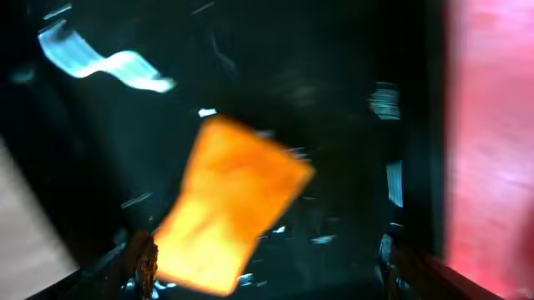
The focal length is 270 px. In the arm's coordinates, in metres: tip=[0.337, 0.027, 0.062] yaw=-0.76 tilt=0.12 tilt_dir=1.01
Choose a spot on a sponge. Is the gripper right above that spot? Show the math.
Sponge: pixel (229, 204)
Spot straight below the gripper: (268, 176)
Gap right in the picture ≈ -0.021 m
Gap up in the picture ≈ -0.016 m
Picture right, in the arm's axes = (cos(yaw), sin(yaw)) = (cos(-0.76), sin(-0.76)) = (0.725, -0.689)
Picture up, in the arm's axes = (-sin(yaw), cos(yaw)) = (0.689, 0.725)
Move = gap right × picture right + gap up × picture up = -0.021 × (0.725, -0.689) + (-0.016) × (0.689, 0.725) = (-0.026, 0.003) m
Target = tip + move = (0.337, 0.027) + (-0.026, 0.003) = (0.311, 0.030) m
Length of the move = √((-0.026)² + 0.003²) = 0.026 m
Lined up (within 0.02 m)? 0.026 ≥ 0.02, so no
